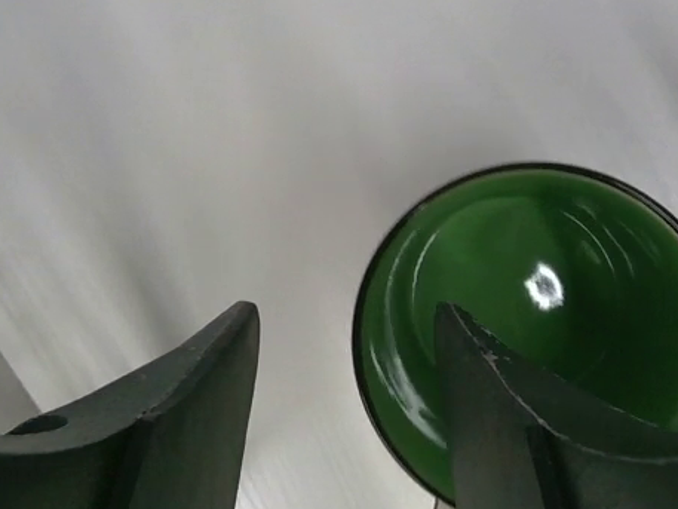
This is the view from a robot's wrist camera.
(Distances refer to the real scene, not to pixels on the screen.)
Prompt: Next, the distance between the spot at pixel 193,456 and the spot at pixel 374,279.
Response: I get 8.3 cm.

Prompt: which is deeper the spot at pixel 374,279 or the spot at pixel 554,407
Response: Farther: the spot at pixel 374,279

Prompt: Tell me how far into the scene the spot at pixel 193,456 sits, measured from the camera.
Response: Around 9.0 cm.

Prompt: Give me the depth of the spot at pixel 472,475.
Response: About 10.4 cm from the camera.

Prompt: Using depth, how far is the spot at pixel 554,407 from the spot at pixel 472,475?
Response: They're about 2.8 cm apart.

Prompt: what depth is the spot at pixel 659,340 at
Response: I'd estimate 15.8 cm.

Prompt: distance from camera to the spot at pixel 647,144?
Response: Close to 24.5 cm.

